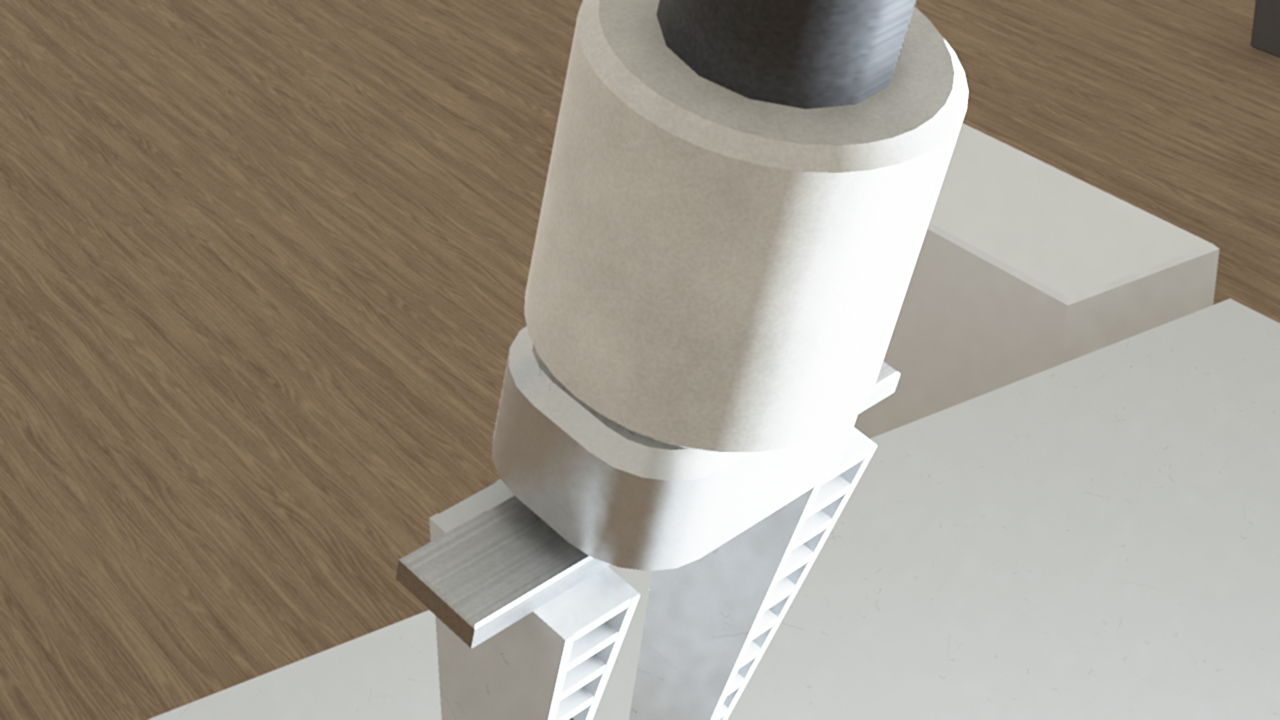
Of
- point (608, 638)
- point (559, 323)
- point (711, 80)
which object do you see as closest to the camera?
point (711, 80)

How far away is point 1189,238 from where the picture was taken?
1.782m

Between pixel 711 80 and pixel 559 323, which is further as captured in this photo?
pixel 559 323

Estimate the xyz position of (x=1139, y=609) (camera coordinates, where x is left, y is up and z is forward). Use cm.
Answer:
(-25.9, -12.9, 114.5)

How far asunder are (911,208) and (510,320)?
2534mm

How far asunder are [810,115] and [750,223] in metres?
0.019

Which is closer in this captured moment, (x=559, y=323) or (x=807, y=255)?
(x=807, y=255)

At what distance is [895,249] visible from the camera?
36.0cm

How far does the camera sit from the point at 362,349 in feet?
9.261

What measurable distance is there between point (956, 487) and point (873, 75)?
36.27 inches

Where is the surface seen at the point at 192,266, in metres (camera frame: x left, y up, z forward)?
(0.617, 0.129, 3.042)

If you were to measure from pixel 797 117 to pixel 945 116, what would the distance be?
0.086ft

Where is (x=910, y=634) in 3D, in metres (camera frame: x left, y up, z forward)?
(-0.139, -0.141, 1.131)

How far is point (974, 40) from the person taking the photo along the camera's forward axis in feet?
12.152

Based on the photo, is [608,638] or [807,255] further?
[608,638]

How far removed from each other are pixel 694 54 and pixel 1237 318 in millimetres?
1133

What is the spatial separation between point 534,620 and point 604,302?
0.214ft

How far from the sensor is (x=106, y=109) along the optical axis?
3.539 meters

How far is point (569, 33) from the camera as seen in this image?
3.781 metres

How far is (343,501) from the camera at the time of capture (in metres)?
2.512

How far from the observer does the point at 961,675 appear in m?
1.101

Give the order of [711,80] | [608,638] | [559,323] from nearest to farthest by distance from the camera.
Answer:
[711,80], [559,323], [608,638]

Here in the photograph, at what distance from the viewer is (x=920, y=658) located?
111.4 cm
